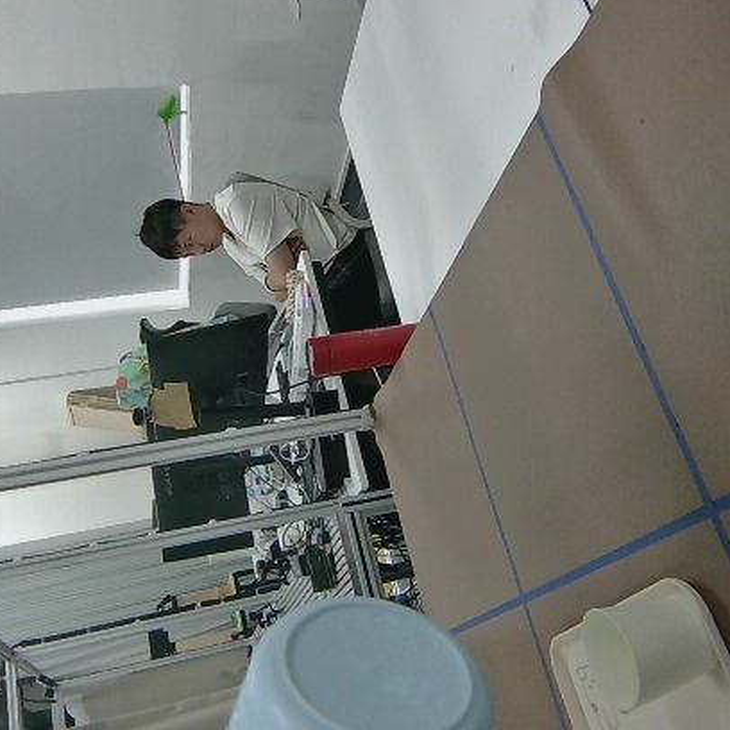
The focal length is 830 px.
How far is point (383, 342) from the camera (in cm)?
136.3
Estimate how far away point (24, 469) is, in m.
1.313
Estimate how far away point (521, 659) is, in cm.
100.9
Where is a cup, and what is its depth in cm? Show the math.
Pixel: (648, 645)
Endpoints: (590, 667), (704, 625)
Span in the image = sqrt((704 - 590)^2 + (667 - 625)^2) = 121 px
True span ≈ 9.7 cm
Distance from the camera = focal length * true span / span in the image = 830 * 9.7 / 121 = 66.5 cm
